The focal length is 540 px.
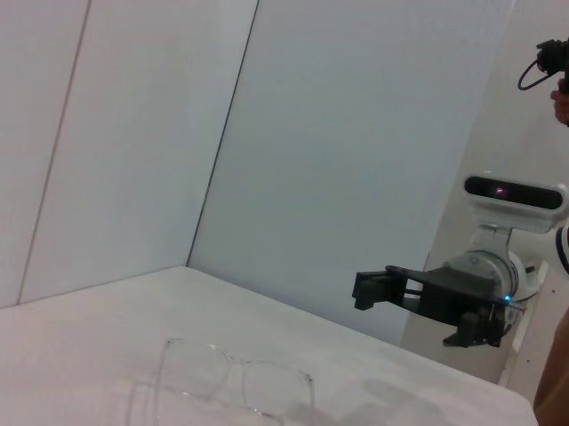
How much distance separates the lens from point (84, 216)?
0.66m

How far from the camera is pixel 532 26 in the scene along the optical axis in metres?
1.90

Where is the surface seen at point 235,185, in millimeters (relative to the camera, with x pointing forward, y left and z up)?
(949, 77, 52)

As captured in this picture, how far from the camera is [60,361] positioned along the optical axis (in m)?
0.51

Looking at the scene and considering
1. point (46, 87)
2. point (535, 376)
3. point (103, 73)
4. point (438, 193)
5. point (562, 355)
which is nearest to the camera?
point (46, 87)

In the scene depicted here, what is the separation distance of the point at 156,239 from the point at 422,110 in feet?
1.54

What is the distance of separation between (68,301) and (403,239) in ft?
1.70

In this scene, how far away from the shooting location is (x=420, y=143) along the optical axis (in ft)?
2.87

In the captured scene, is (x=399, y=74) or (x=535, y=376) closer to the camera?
(x=399, y=74)

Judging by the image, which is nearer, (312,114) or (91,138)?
(91,138)

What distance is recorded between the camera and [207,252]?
96.6cm

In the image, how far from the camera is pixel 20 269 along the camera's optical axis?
0.58 m

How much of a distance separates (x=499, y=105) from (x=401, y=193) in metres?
1.26

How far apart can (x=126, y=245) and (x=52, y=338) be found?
0.23m

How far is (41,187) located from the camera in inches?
22.60

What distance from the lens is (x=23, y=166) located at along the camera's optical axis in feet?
1.78

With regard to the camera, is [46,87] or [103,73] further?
[103,73]

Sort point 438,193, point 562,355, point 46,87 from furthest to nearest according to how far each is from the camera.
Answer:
point 562,355 → point 438,193 → point 46,87

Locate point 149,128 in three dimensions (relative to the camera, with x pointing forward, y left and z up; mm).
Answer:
(731, 173, 118)

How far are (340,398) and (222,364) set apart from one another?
5.39 inches

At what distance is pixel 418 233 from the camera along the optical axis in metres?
0.89

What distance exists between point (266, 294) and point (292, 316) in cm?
9.4

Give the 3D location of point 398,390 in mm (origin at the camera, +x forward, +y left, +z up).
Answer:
(684, -150, -221)
